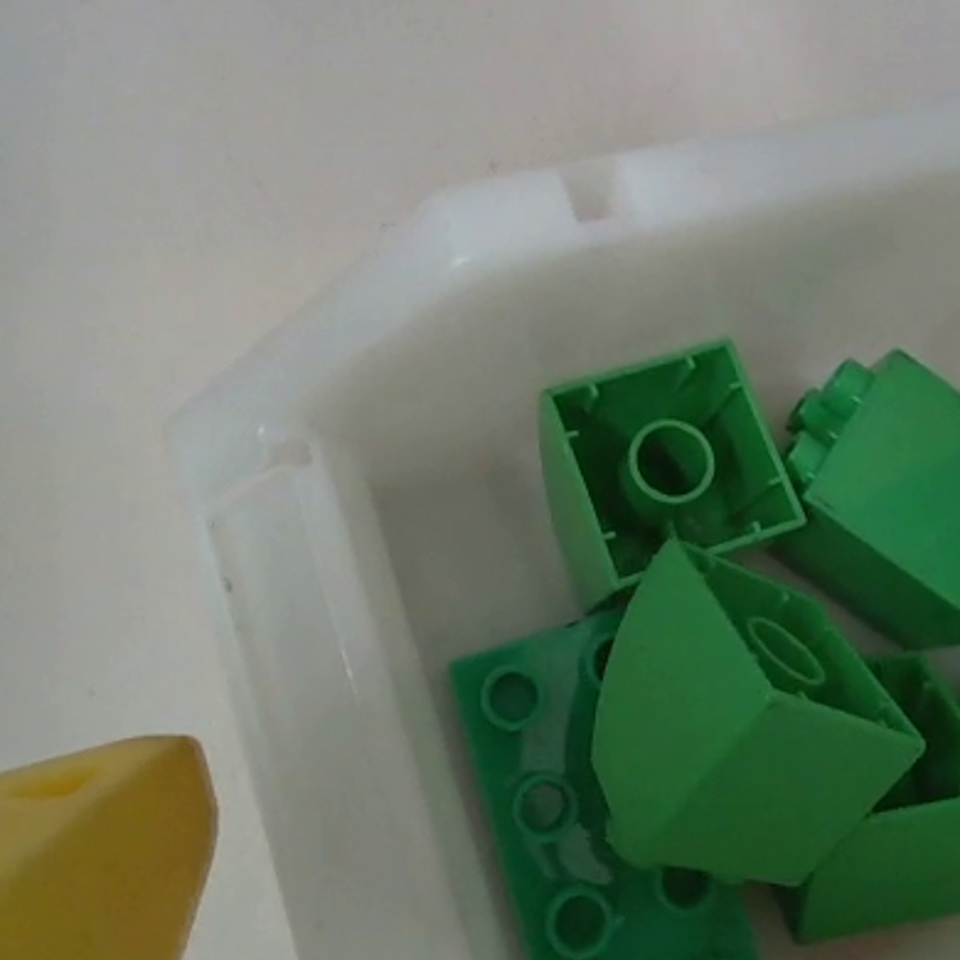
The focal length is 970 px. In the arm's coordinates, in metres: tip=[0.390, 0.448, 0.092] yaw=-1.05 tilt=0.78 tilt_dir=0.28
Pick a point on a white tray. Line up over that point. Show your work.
White tray: pixel (296, 594)
Going straight down, the gripper lands at: (557, 768)
Offset right in the image ≈ -0.036 m
Offset up in the image ≈ 0.021 m
Image right, in the arm's axes = (cos(yaw), sin(yaw)) = (cos(-1.05), sin(-1.05)) = (0.498, -0.867)
Image up, in the arm's axes = (-sin(yaw), cos(yaw)) = (0.867, 0.498)
Move = offset right × image right + offset up × image up = -0.036 × (0.498, -0.867) + 0.021 × (0.867, 0.498) = (0.000, 0.042) m
Goal = tip + move = (0.390, 0.448) + (0.000, 0.042) = (0.390, 0.490) m
Length of the move = √(0.000² + 0.042²) = 0.042 m
Lined up already (within 0.02 m)? 0.042 ≥ 0.02, so no
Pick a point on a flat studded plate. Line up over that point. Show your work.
Flat studded plate: pixel (567, 899)
Going straight down, the gripper lands at: (557, 768)
Offset right in the image ≈ 0.002 m
Offset up in the image ≈ -0.018 m
Image right, in the arm's axes = (cos(yaw), sin(yaw)) = (cos(-1.05), sin(-1.05)) = (0.498, -0.867)
Image up, in the arm's axes = (-sin(yaw), cos(yaw)) = (0.867, 0.498)
Move = offset right × image right + offset up × image up = 0.002 × (0.498, -0.867) + (-0.018) × (0.867, 0.498) = (-0.015, -0.011) m
Goal = tip + move = (0.390, 0.448) + (-0.015, -0.011) = (0.375, 0.437) m
Length of the move = √((-0.015)² + (-0.011)²) = 0.019 m
Lined up already (within 0.02 m)? 0.019 < 0.02, so yes
